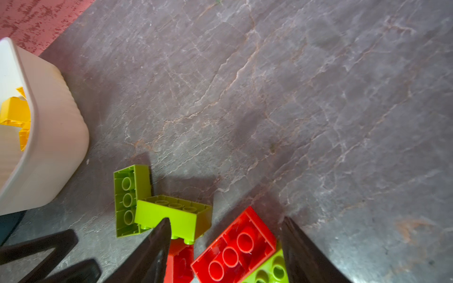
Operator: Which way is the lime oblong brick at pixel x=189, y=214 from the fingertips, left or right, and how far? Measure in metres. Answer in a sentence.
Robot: My estimate is 0.026 m to the left.
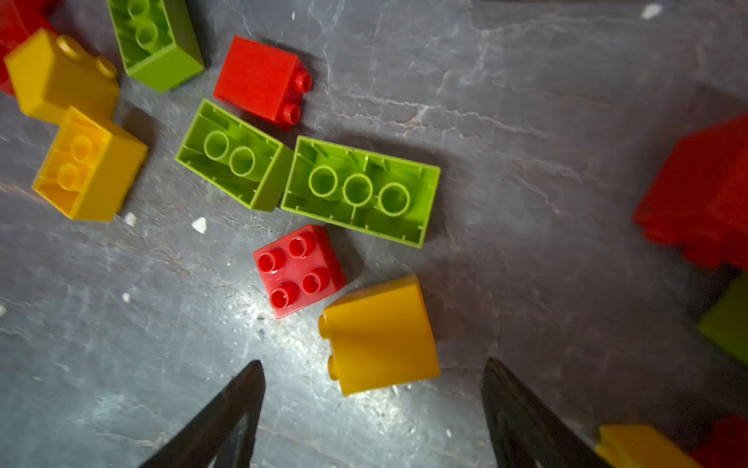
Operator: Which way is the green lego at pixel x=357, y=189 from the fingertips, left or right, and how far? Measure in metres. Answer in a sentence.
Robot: My estimate is 0.004 m to the left.
